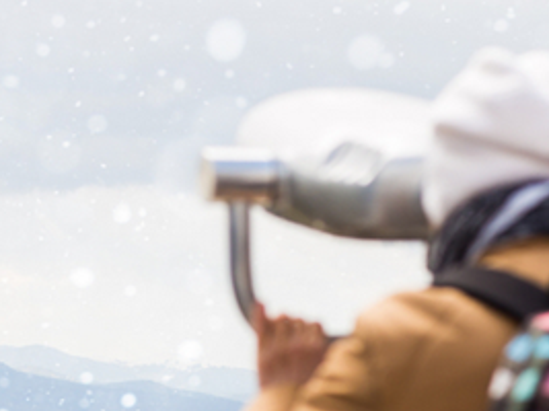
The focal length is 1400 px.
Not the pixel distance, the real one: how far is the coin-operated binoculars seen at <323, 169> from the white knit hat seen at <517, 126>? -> About 0.27 m, straight-line.
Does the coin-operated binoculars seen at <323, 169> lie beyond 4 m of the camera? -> No.
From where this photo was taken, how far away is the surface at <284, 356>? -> The surface at <284, 356> sits about 1.79 m away.
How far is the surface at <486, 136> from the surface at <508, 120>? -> Close to 0.03 m.
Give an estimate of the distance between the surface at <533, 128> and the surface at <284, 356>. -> My estimate is 0.41 m.
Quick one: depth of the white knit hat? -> Around 1.66 m.
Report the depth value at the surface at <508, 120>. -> Around 1.66 m.
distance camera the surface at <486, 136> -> Its depth is about 1.67 m.
